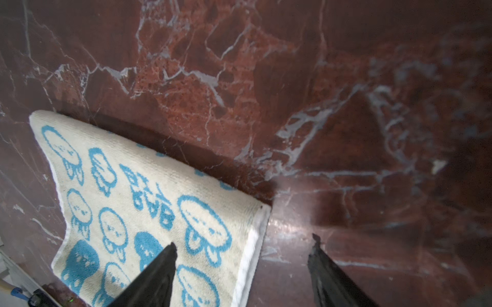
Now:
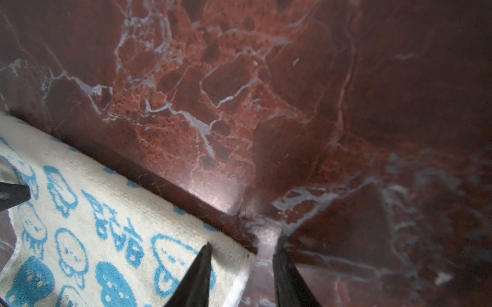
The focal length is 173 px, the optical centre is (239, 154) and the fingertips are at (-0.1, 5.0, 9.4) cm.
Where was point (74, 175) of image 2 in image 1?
[113, 151]
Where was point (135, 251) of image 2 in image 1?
[167, 215]
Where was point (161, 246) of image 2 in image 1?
[185, 208]
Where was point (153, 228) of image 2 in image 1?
[177, 188]
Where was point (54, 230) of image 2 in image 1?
[98, 210]
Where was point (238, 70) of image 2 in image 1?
[234, 22]
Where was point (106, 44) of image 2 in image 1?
[129, 31]
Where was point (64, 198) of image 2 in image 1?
[105, 178]
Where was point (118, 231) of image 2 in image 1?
[152, 198]
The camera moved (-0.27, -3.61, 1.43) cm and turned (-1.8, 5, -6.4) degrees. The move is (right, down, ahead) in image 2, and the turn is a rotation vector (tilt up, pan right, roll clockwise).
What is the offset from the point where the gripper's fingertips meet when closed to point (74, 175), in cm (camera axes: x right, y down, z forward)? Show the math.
In image 1: (113, 151)
Lens distortion: small
Corrected for the turn = (113, 151) rotated by (1.8, -5, 6.4) degrees = (89, 129)
Shift in y = 129 - 175 = -46 px
Pixels from centre = 129 - 154 = -25 px
Depth = (focal length * move down - pixels from centre * move ahead) / shift = (173 * (-3.61) - (-25) * 1.43) / (-46) = (-624.53 - (-35.75)) / (-46) = -588.78 / (-46) = 12.8 cm
Right of the camera: about -12.2 cm
Down from the camera: about 1.4 cm
From the fingertips = (right, down, depth) - fingertips = (-12.2, 1.4, 12.8) - (-0.1, 5.0, 9.4) = (-12.1, -3.6, 3.4) cm
Between the fingers? no
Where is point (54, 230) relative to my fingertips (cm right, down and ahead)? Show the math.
In image 1: (98, 210)
Lens distortion: small
Corrected for the turn = (98, 210) rotated by (1.8, -5, 6.4) degrees = (67, 190)
Shift in y = 190 - 230 = -40 px
Pixels from centre = 190 - 154 = 36 px
Depth = (focal length * move down - pixels from centre * move ahead) / shift = (173 * (-3.61) - 36 * 1.43) / (-40) = (-624.53 - 51.48) / (-40) = -676.01 / (-40) = 16.9 cm
Right of the camera: about -18.1 cm
Down from the camera: about 6.9 cm
From the fingertips = (right, down, depth) - fingertips = (-18.1, 6.9, 16.9) - (-0.1, 5.0, 9.4) = (-18.0, 1.9, 7.5) cm
Between the fingers? no
